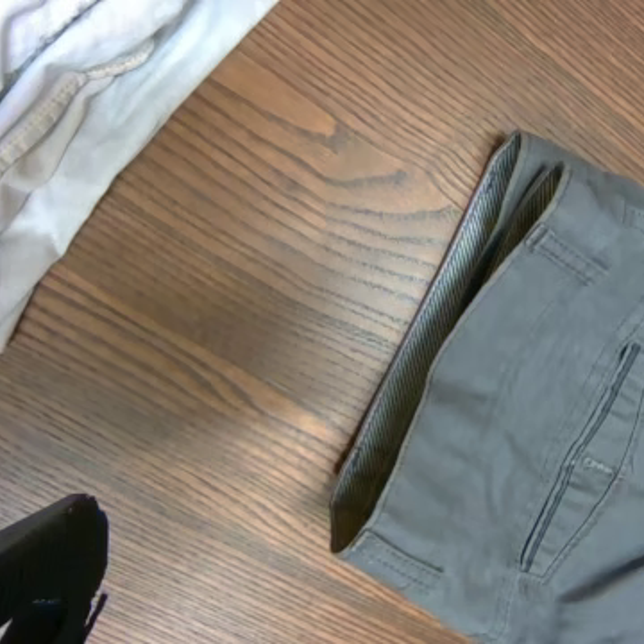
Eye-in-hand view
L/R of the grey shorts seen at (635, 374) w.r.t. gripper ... Right
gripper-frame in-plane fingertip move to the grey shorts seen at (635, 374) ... Right: 138 mm, down: 93 mm
